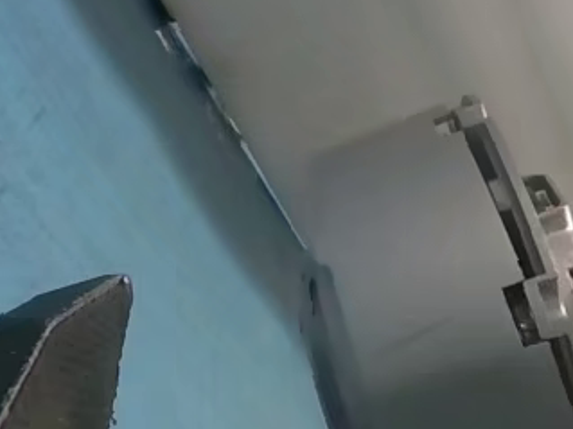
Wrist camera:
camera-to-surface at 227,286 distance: 44.5 cm.
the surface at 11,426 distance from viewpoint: 6.6 cm.
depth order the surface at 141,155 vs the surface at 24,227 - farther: The surface at 141,155.
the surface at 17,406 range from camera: 6.7 cm.
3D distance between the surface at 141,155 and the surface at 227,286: 9.8 cm.
